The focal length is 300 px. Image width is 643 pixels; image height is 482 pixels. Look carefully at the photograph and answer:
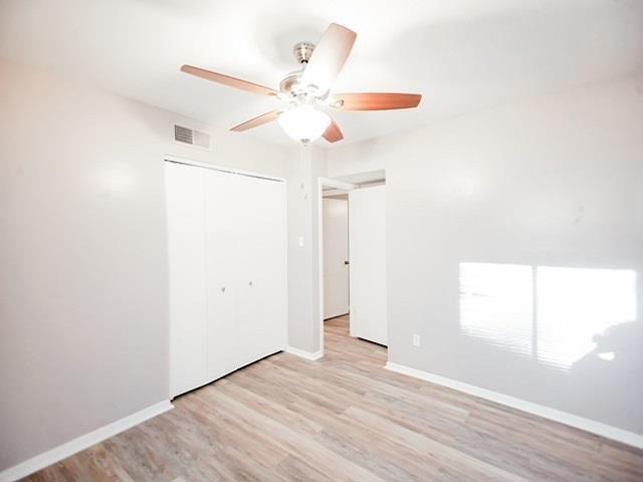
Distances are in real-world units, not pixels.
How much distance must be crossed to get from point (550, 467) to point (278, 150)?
3422mm

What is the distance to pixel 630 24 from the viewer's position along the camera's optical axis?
4.92 feet

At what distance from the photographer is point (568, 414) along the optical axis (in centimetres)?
219

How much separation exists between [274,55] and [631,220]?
8.15 feet

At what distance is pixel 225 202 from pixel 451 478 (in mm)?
2693

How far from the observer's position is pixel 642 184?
194 cm

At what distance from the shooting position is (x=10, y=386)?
1748 mm

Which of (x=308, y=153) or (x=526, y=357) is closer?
(x=526, y=357)

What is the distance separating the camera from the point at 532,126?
2.30m

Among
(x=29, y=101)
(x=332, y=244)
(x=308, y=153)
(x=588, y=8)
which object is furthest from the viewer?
(x=332, y=244)

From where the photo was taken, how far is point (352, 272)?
404 centimetres

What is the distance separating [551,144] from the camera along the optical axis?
2.24 m

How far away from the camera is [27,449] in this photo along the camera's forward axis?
179 cm

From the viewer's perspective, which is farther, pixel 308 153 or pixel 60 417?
pixel 308 153

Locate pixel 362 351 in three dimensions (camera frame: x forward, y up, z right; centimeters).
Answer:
(360, -133, 49)

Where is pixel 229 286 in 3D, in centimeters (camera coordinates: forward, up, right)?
(298, -45, -91)

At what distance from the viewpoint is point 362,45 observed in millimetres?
1622

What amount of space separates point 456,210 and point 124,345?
2.89 m

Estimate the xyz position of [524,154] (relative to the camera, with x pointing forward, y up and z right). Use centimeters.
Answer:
(234, 68, 158)

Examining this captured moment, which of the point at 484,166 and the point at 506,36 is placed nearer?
the point at 506,36

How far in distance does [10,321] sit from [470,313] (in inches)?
127

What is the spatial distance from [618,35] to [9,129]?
342cm

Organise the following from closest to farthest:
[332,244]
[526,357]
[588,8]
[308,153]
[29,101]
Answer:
[588,8] < [29,101] < [526,357] < [308,153] < [332,244]
